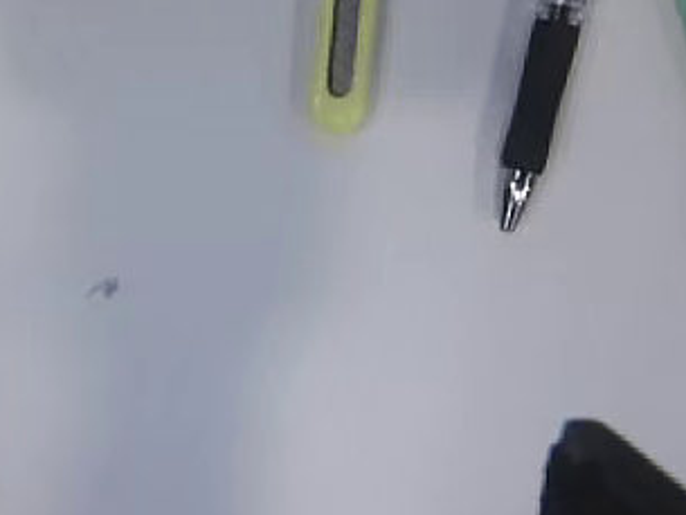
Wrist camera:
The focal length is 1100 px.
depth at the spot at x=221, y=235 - 11.5 in
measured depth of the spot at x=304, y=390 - 11.7 in
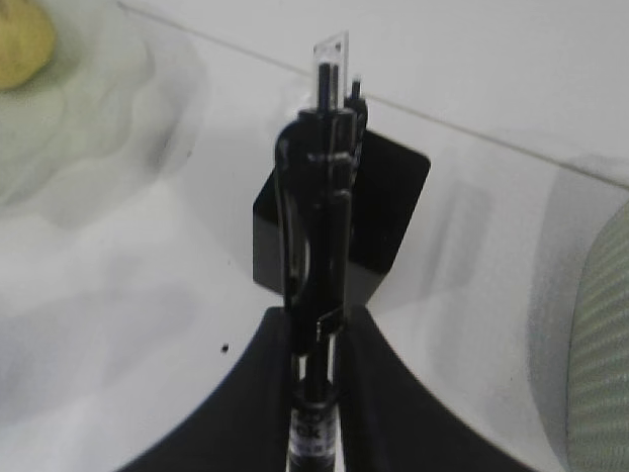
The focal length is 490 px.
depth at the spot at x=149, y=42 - 15.9 in
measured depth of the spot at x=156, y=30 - 16.1 in
